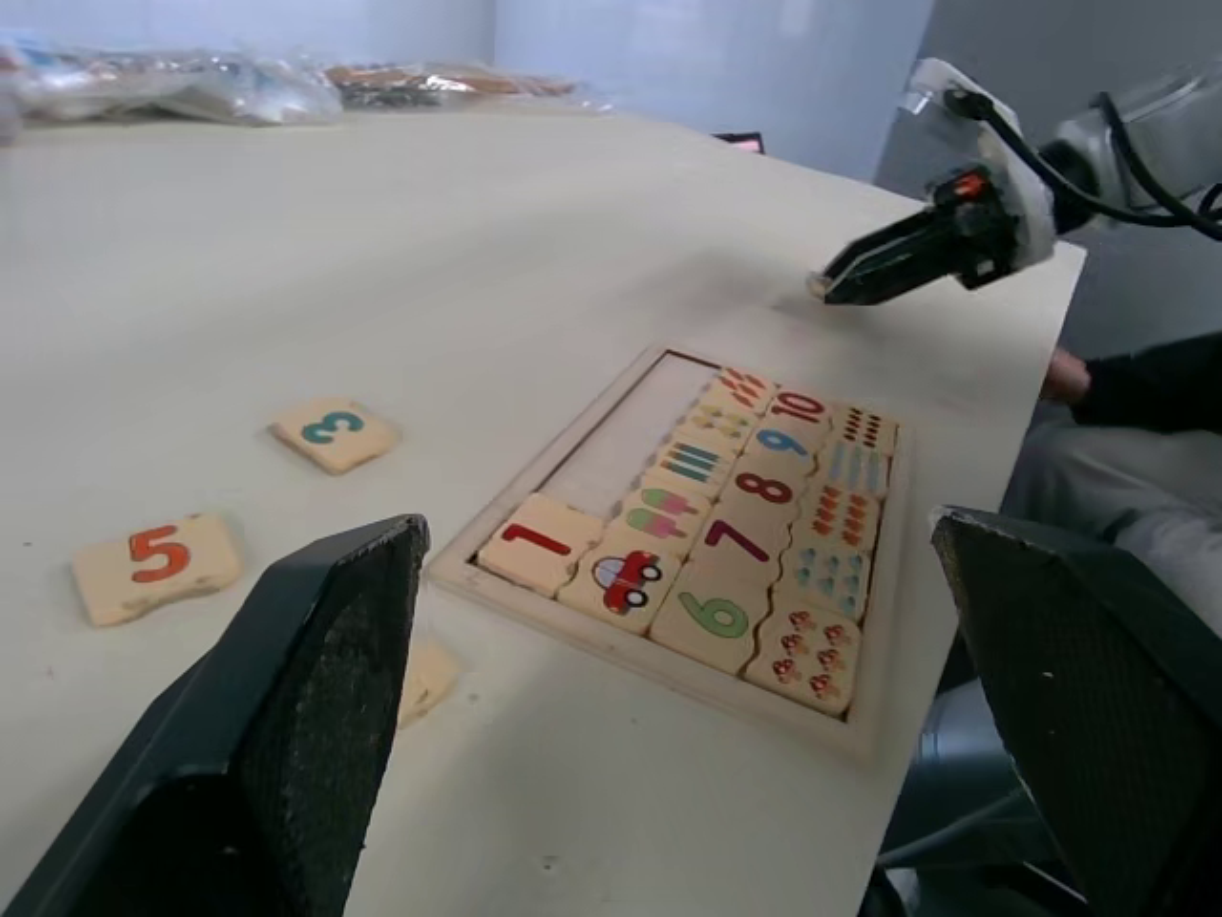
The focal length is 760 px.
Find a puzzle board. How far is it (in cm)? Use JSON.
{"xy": [707, 530], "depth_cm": 25.2}
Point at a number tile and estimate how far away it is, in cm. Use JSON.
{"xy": [184, 558], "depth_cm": 20.3}
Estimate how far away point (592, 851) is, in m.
0.159
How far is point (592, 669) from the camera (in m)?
0.200
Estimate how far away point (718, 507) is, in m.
0.263
